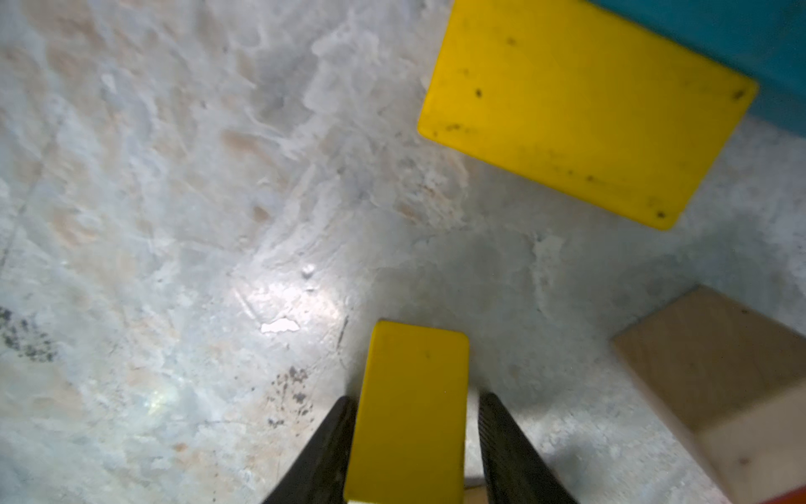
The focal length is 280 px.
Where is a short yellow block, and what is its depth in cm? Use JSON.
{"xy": [407, 455], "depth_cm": 7.5}
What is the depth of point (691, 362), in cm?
6.8
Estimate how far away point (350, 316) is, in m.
0.09
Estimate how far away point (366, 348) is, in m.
0.09
